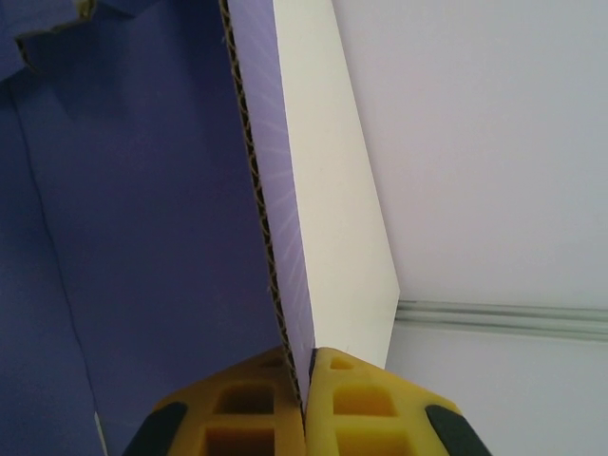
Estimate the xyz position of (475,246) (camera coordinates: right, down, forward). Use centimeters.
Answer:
(26.2, 3.0, 57.3)

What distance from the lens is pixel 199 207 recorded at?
11.6 cm

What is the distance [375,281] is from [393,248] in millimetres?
122

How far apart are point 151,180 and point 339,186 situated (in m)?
0.313

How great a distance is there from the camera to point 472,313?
658mm

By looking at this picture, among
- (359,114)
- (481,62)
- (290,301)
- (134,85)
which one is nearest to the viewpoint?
(290,301)

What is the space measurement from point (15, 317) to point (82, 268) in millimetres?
26

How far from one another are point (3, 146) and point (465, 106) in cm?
44.8

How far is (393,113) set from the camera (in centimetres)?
47.7

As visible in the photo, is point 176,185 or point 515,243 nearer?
point 176,185

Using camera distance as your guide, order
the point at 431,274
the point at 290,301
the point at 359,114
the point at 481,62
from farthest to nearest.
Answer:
the point at 431,274 > the point at 359,114 > the point at 481,62 > the point at 290,301

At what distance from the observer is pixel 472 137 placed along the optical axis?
0.462m

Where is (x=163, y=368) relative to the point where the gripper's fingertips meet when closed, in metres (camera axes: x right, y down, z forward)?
(-0.052, 0.014, 0.037)

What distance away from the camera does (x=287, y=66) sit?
31.4 cm

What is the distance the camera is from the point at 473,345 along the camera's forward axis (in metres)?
0.639

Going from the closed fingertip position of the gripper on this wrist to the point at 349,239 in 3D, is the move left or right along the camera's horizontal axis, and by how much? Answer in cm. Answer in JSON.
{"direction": "right", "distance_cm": 4.9}

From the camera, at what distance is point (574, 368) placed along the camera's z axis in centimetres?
55.9

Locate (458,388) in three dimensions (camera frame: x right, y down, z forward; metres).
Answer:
(0.241, 0.255, 0.584)

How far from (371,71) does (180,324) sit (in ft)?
1.360

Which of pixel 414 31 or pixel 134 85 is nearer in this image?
pixel 134 85

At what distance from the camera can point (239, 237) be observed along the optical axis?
115 millimetres

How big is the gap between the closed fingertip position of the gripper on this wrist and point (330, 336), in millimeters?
290

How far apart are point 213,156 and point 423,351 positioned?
638mm

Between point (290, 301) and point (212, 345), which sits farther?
point (212, 345)

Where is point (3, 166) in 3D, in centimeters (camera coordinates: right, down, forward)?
(-10.0, -2.0, 12.1)

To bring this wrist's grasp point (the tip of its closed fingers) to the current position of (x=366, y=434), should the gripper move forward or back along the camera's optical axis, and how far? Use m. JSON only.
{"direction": "back", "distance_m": 0.034}

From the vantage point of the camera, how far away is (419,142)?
1.611 feet
